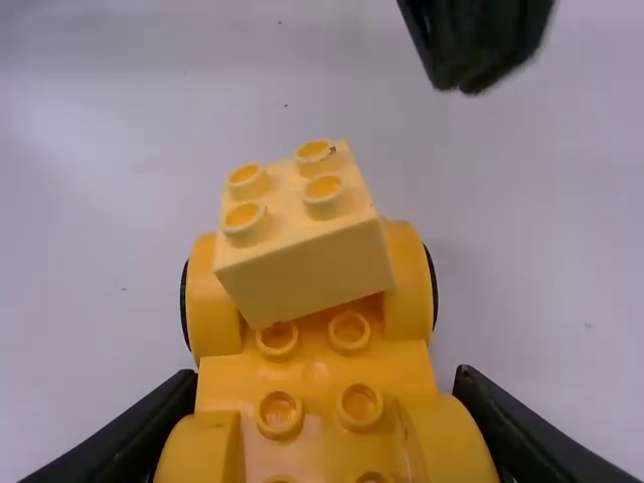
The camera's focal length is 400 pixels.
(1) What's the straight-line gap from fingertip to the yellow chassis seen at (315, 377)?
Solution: 1.3 centimeters
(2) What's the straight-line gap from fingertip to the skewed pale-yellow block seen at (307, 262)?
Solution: 3.7 centimeters
